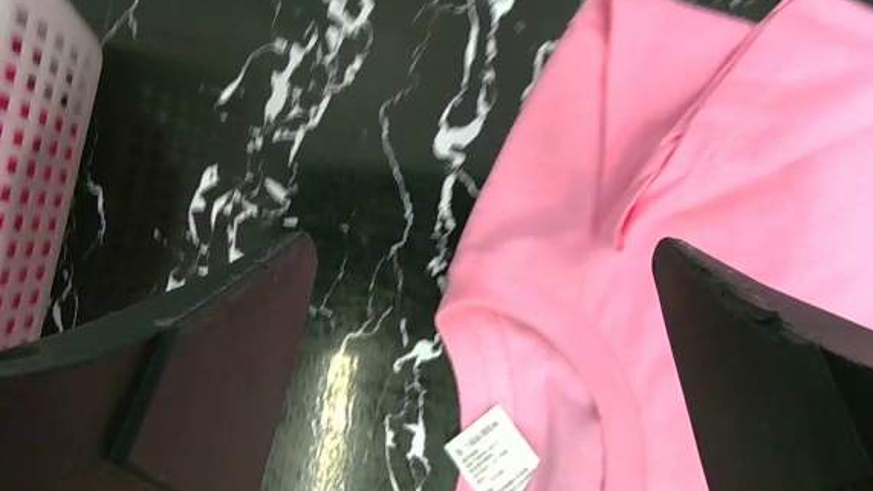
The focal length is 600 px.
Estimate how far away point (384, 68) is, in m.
0.288
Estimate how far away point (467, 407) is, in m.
0.266
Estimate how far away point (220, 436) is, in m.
0.101
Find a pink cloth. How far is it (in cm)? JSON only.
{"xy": [800, 144], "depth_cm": 27.6}
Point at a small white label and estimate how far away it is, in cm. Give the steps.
Location: (494, 458)
Opposite edges: (469, 486), (528, 444)
Apparent span = √((528 − 469)² + (486 − 444)²) = 72 px
True span ≈ 3.1 cm
Depth = focal length × true span / apparent span = 600 × 3.1 / 72 = 25.8 cm
